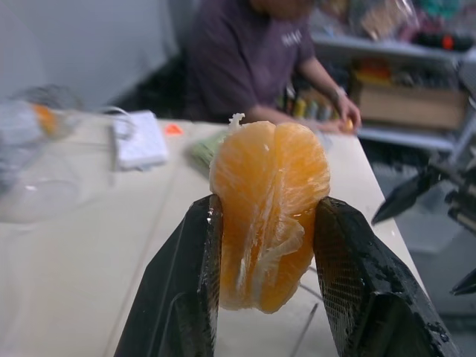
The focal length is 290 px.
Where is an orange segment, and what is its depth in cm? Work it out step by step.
Position in the image: (270, 178)
Edges: (257, 308), (275, 126)
Apparent size = sqrt((275 - 257)^2 + (308 - 126)^2) = 183 px
Actual size ≈ 6.2 cm
Distance from the camera = focal length * actual size / apparent size = 290 * 6.2 / 183 = 9.8 cm
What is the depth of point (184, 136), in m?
0.624
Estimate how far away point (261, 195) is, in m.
0.091
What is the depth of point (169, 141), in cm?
60.4
